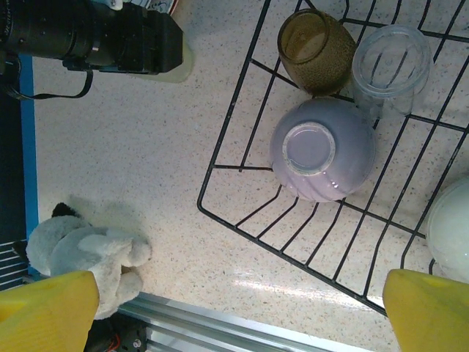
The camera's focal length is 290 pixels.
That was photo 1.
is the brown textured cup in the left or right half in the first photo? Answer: right
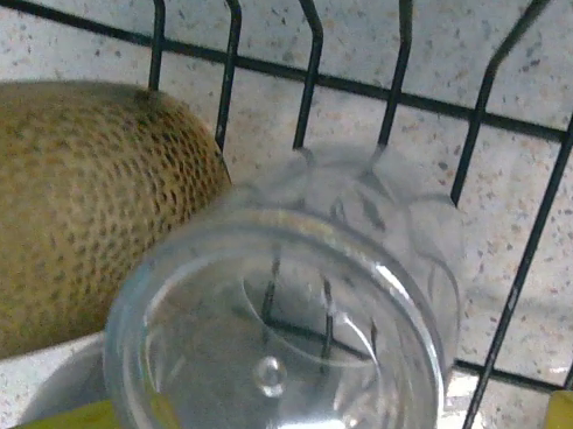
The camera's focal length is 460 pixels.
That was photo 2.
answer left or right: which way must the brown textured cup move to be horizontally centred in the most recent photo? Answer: right
